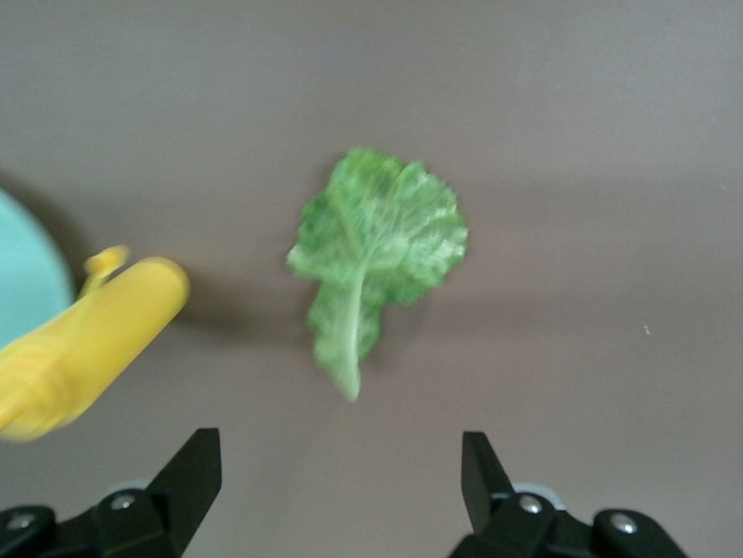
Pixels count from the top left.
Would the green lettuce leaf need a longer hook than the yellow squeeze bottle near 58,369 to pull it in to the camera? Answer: yes
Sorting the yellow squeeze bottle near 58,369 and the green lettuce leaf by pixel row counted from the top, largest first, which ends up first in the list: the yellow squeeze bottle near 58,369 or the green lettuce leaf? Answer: the yellow squeeze bottle
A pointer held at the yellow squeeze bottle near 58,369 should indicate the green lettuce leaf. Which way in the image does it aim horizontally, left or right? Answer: right
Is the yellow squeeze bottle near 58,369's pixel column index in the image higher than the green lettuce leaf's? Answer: no
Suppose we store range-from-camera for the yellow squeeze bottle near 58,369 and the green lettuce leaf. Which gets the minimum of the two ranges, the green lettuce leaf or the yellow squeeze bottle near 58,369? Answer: the yellow squeeze bottle
